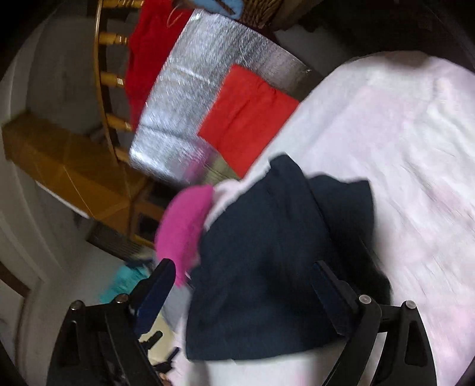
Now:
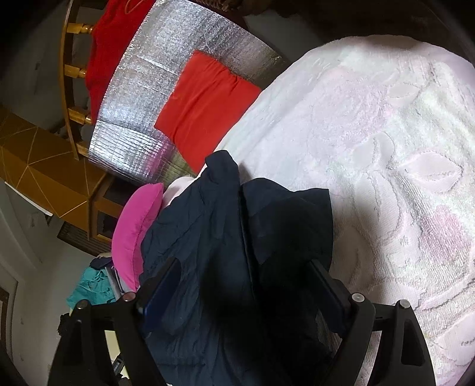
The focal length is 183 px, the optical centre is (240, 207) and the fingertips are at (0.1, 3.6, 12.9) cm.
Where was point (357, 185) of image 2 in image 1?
[387, 176]
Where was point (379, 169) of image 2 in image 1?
[401, 163]
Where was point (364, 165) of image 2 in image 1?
[391, 161]
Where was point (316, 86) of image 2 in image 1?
[351, 101]
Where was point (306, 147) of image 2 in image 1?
[348, 150]
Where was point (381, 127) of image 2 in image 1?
[400, 133]
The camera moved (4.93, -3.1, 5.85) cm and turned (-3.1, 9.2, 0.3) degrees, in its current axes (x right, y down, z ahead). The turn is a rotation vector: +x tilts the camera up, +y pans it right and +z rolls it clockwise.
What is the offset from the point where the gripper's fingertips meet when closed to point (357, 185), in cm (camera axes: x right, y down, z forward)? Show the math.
Match in image 1: (387, 176)
Lens distortion: too large to triangulate
Depth by eye ≈ 12.6 cm
Right of the camera ≈ 9.5 cm
Down from the camera ≈ -1.8 cm
From the fingertips = (right, down, depth) − fingertips = (9.5, -1.8, 12.6) − (0.1, 3.6, 12.9) = (9.4, -5.4, -0.3) cm
If I closed now, would that point be between the fingertips? no
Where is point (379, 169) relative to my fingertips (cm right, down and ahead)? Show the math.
Match in image 1: (401, 163)
Lens distortion: too large to triangulate
Depth by eye ≈ 10.9 cm
Right of the camera ≈ 10.8 cm
Down from the camera ≈ -3.0 cm
From the fingertips = (right, down, depth) − fingertips = (10.8, -3.0, 10.9) − (0.1, 3.6, 12.9) = (10.7, -6.6, -2.0) cm
If I closed now, would that point be between the fingertips? no
